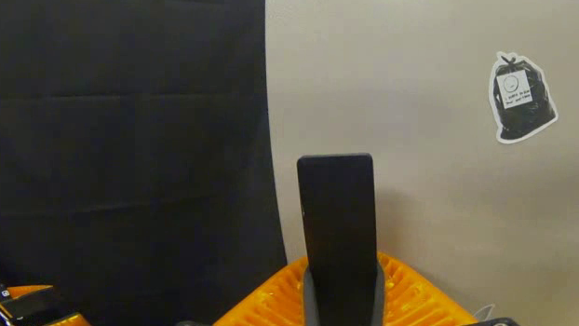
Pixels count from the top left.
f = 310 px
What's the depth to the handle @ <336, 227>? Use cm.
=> 12.5 cm from the camera.
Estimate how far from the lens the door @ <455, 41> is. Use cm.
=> Maybe 12.6 cm.
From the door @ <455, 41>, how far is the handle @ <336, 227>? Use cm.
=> My estimate is 12.2 cm.
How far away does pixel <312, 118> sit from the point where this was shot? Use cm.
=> Depth: 18.1 cm.
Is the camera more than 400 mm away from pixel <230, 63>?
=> yes
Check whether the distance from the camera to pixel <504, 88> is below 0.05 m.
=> no
